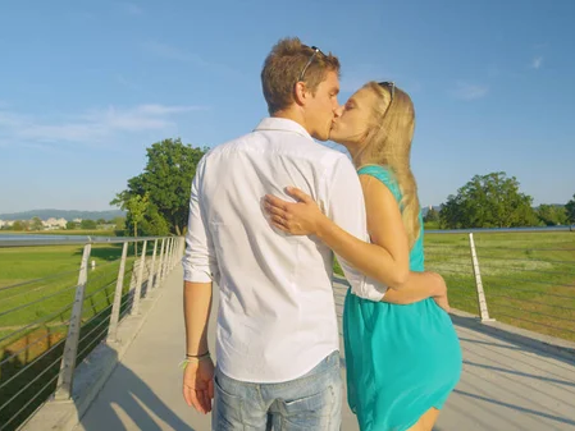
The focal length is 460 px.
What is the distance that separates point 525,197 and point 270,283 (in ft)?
262

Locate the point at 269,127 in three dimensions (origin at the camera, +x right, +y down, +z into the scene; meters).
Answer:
(-0.04, -0.21, 1.11)

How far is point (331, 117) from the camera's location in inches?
48.5

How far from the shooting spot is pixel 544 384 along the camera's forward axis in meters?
3.07

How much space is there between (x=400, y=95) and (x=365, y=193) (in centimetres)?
42

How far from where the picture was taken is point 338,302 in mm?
6728

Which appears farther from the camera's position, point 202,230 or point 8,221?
point 8,221

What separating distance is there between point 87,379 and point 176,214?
44.4m

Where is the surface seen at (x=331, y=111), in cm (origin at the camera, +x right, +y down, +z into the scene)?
(12, -28, 122)

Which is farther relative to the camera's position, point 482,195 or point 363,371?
point 482,195

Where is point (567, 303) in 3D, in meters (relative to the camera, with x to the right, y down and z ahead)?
(13.37, 4.21, 21.16)

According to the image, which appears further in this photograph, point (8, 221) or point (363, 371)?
point (8, 221)

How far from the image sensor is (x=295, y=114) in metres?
1.13

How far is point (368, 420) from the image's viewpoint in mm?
1281

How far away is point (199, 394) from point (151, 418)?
1860 millimetres

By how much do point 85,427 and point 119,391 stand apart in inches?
24.2

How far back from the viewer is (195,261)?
123 centimetres

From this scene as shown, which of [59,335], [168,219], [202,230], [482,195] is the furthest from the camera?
[482,195]

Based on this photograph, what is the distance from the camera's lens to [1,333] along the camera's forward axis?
1205cm

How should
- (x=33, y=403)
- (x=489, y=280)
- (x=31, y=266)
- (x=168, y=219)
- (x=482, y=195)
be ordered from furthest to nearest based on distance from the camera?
(x=482, y=195), (x=168, y=219), (x=31, y=266), (x=489, y=280), (x=33, y=403)

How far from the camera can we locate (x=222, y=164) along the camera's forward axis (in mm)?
1094

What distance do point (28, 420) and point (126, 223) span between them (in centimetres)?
4531

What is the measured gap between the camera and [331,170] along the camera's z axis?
1.00m
